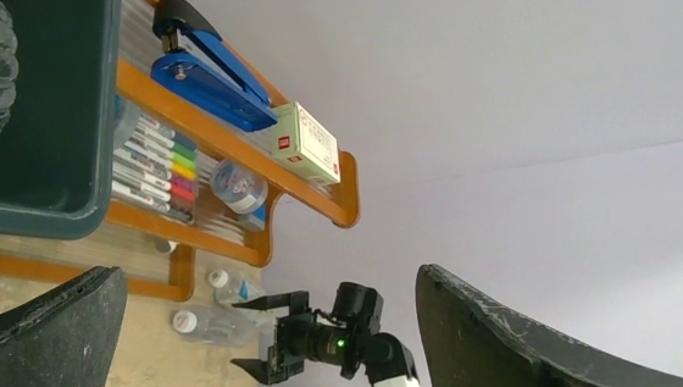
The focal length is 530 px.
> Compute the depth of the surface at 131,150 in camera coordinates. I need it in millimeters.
The depth is 508 millimeters.
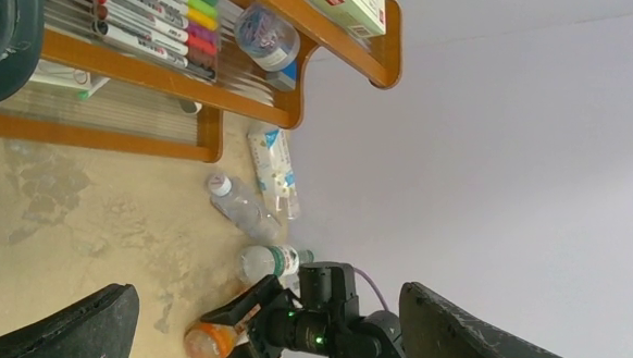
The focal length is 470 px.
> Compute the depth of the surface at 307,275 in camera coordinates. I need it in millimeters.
The depth is 595 millimeters.
